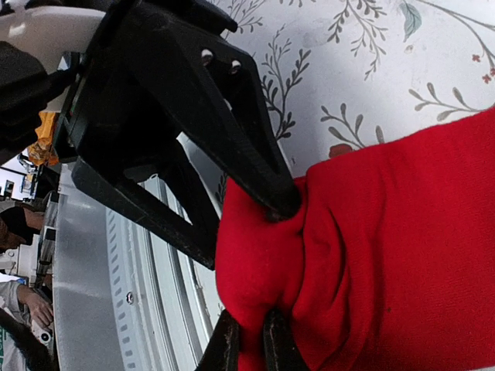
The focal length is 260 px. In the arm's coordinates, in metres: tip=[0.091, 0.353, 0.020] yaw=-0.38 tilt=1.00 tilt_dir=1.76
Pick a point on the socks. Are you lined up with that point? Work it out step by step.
Socks: at (387, 255)
Going straight down, the gripper lands at: (252, 318)
Error right in the image ≈ 0.051 m
Error up in the image ≈ 0.020 m
Image right, in the arm's axes = (cos(yaw), sin(yaw)) = (cos(-0.38), sin(-0.38)) = (0.929, -0.371)
Image up, in the arm's axes = (-sin(yaw), cos(yaw)) = (0.371, 0.929)
Move = error right · image right + error up · image up = 0.051 · (0.929, -0.371) + 0.020 · (0.371, 0.929) = (0.055, 0.000) m
Goal = tip + move = (0.091, 0.353) + (0.055, 0.000) = (0.146, 0.353) m
Distance to move = √(0.055² + 0.000²) = 0.055 m
Lined up (within 0.02 m)? 0.055 ≥ 0.02, so no
